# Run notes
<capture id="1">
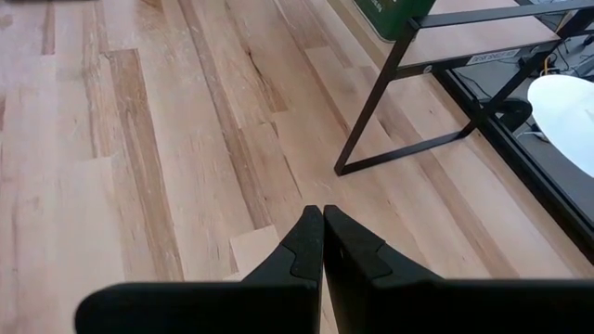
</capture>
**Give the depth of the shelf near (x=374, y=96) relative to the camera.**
0.238 meters

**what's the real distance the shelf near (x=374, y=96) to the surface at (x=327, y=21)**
0.313 meters

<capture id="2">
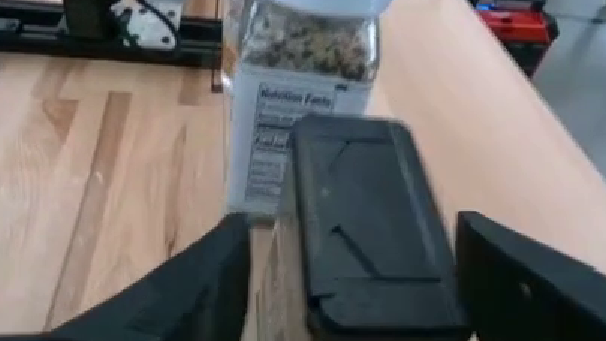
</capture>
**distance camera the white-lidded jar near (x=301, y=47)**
0.136 meters

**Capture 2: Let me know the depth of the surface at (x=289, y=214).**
0.107 meters

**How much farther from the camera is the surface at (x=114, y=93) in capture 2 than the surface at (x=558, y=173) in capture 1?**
0.089 meters

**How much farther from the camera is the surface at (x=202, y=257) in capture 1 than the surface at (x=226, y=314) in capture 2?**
0.179 meters

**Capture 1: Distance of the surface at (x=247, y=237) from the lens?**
0.280 meters

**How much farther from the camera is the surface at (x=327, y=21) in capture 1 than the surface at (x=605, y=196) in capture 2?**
0.249 meters

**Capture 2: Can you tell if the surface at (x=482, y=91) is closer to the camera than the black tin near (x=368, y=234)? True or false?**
false

